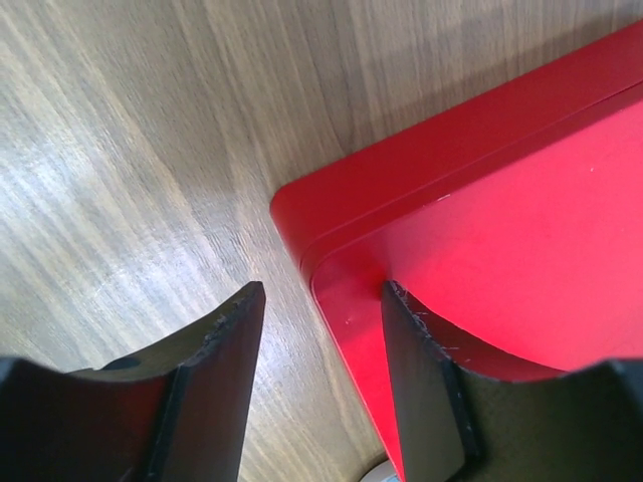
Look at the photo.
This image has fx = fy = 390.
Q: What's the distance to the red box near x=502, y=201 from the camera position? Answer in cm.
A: 15.3 centimeters.
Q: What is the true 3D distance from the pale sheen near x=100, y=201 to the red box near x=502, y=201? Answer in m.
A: 0.164 meters.
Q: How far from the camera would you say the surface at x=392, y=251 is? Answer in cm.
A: 14.7 centimeters.
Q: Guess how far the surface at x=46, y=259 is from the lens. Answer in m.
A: 0.168 meters.
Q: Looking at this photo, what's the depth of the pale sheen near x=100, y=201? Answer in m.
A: 0.165 meters.
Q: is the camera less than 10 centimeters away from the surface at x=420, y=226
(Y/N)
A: N.
